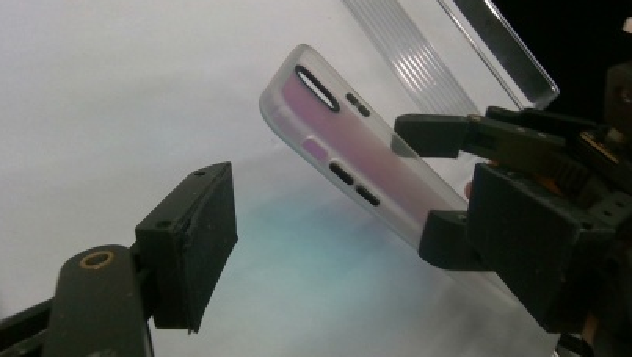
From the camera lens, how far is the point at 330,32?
309 millimetres

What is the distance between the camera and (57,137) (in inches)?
6.50

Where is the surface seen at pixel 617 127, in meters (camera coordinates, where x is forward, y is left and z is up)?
(0.153, -0.137, 0.023)

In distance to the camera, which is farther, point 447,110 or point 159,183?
point 447,110

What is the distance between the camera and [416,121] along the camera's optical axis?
0.613ft

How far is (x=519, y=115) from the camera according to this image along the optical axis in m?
0.190

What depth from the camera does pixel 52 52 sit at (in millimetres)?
182

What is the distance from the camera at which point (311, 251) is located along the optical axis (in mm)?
206

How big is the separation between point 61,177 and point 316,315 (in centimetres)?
14.6

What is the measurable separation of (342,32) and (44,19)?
22.4 cm

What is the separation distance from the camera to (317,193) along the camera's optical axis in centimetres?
22.7

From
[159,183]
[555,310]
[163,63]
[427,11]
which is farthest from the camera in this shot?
[427,11]

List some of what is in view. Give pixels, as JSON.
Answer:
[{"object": "case", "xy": [353, 149]}]

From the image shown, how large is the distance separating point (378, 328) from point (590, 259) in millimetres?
157

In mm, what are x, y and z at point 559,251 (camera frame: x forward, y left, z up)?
(71, -52, -15)

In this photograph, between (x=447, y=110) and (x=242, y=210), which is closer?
(x=242, y=210)

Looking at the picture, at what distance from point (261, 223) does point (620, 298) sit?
16.1 cm

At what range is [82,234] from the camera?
153 millimetres
